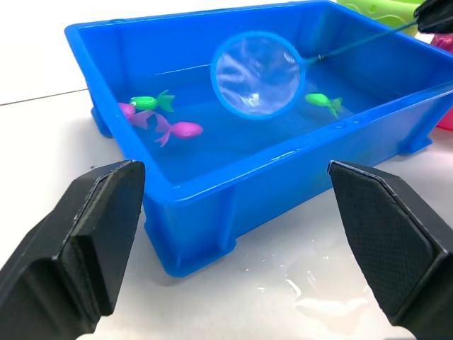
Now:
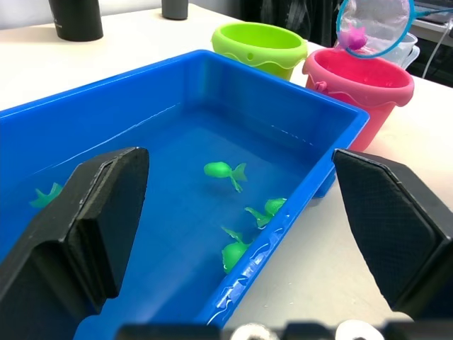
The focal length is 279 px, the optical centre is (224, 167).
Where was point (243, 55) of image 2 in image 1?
[365, 7]
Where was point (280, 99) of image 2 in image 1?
[394, 55]
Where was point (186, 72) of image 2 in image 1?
[304, 18]
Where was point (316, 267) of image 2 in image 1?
hidden
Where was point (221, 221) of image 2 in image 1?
hidden
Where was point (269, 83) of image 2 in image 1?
[386, 37]
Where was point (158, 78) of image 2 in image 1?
[277, 20]
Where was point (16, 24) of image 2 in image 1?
out of view
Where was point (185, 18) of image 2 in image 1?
out of view
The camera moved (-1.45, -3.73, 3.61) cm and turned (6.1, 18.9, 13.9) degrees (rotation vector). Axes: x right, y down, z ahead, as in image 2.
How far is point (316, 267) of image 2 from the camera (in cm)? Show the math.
In image 1: hidden, so can't triangulate
Estimated depth ≈ 20.6 cm
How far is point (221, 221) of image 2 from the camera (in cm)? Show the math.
In image 1: hidden, so can't triangulate
Estimated depth ≈ 22.1 cm
